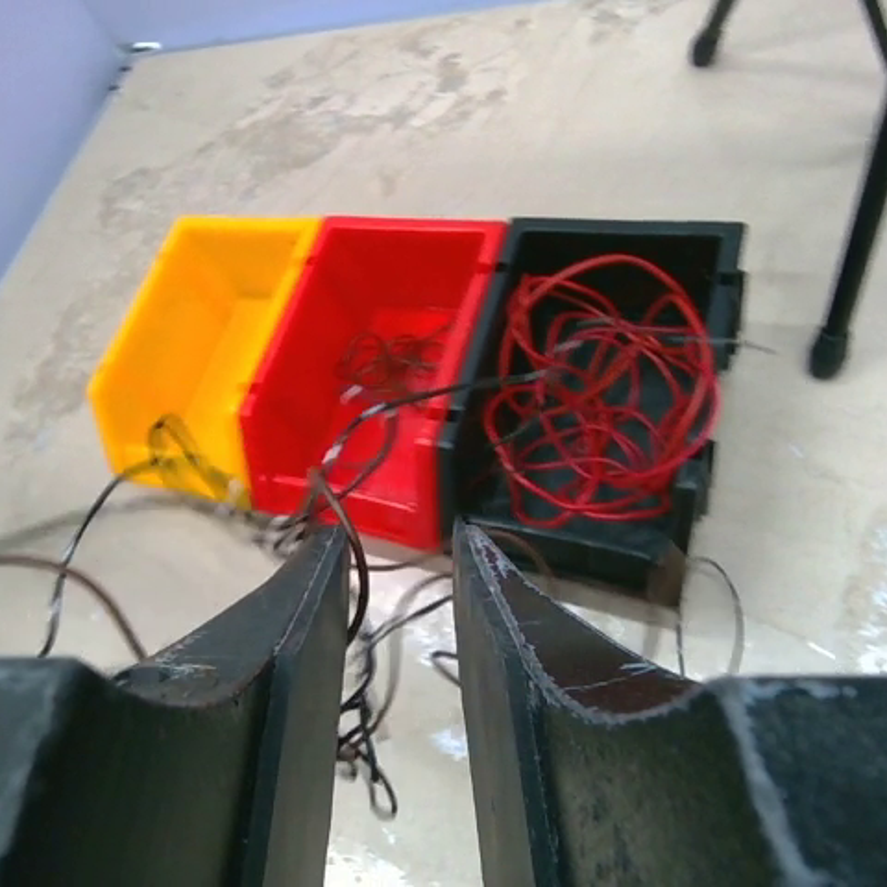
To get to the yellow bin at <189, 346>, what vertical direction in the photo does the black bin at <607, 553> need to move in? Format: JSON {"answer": "up"}
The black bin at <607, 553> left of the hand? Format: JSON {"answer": false}
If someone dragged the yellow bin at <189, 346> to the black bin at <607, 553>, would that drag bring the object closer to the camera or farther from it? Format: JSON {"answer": "closer"}
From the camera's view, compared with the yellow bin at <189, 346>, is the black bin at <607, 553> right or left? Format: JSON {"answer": "right"}
